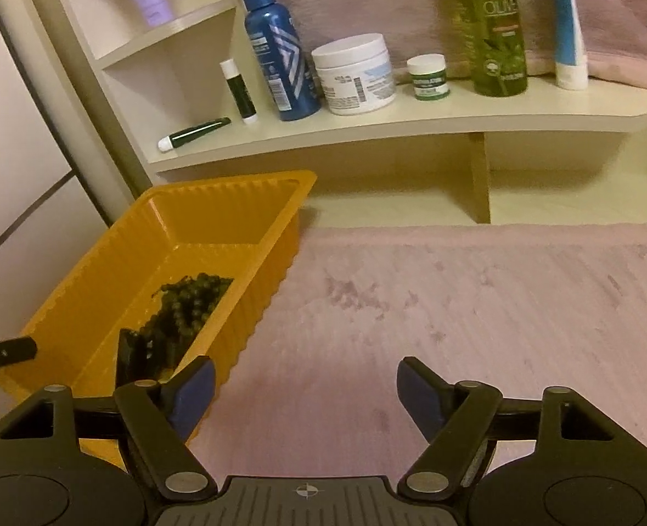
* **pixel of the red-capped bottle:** No red-capped bottle in this image
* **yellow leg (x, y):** Can't see any yellow leg
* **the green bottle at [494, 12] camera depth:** 0.24 m
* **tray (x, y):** [225, 185]
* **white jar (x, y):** [354, 76]
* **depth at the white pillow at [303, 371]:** No white pillow in view
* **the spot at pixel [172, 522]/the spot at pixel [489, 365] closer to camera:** The spot at pixel [172, 522]
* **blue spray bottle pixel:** [277, 62]
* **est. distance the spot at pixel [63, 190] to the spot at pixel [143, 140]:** 0.22 m
